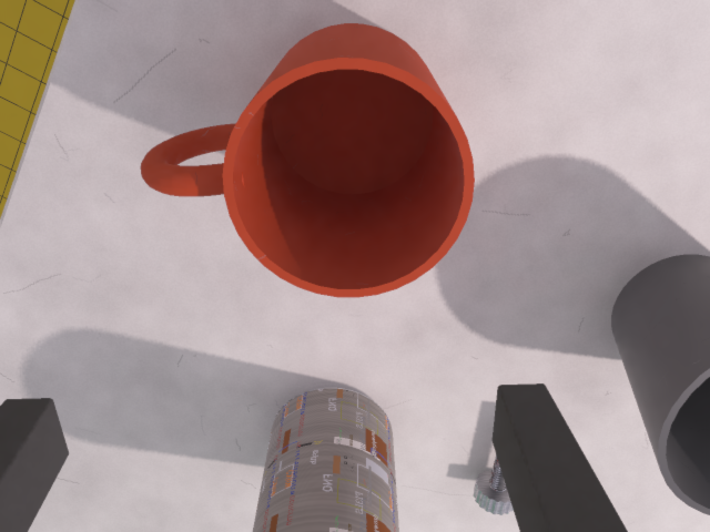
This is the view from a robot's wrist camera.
Between the bolt seen at (493, 491) and the can seen at (328, 467), the one that comes first in depth is the can.
In this image, the depth of the mug seen at (336, 165) is roughly 27.7 cm.
The estimated depth of the point at (444, 259) from the camera is 30.1 cm.
